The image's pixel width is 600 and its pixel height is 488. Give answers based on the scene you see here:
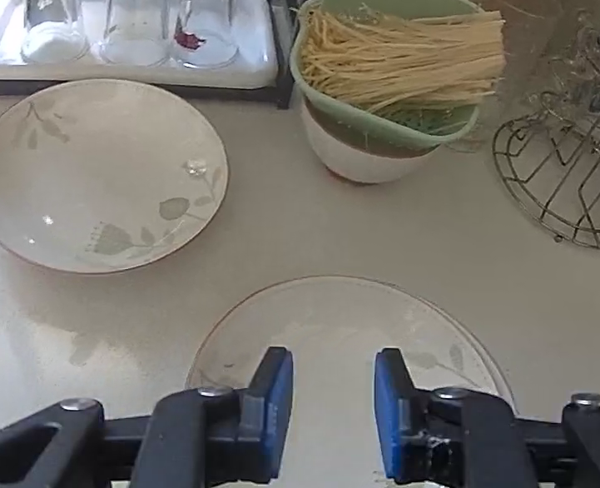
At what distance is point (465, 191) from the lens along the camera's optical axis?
0.52m

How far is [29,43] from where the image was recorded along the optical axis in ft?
1.63

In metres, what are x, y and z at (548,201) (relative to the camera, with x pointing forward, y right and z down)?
(0.525, 0.222, -0.037)

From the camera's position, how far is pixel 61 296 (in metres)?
0.38

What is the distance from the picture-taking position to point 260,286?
0.42 meters

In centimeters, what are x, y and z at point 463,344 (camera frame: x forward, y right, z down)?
(38.2, 10.3, 6.4)

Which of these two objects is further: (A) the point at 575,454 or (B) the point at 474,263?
(B) the point at 474,263

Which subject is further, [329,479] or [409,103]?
[409,103]

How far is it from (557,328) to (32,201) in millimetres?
403

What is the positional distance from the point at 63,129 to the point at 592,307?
445mm

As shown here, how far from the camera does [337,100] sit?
433 millimetres

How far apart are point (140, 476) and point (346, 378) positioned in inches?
12.40

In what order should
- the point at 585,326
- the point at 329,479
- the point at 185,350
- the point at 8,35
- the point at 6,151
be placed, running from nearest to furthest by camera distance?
the point at 329,479 < the point at 185,350 < the point at 6,151 < the point at 585,326 < the point at 8,35

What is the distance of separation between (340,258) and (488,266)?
122mm

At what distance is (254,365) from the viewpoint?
14.43 inches

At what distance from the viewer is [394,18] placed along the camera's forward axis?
42.9 centimetres

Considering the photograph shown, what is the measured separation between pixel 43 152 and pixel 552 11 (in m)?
0.47

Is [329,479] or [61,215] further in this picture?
[61,215]

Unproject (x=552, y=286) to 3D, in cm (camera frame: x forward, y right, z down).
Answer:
(47.5, 20.4, 3.5)

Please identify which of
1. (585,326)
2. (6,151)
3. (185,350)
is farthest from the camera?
(585,326)

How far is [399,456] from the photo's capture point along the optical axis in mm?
104

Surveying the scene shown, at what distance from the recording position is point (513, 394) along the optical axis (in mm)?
405

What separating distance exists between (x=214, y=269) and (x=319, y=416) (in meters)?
0.12
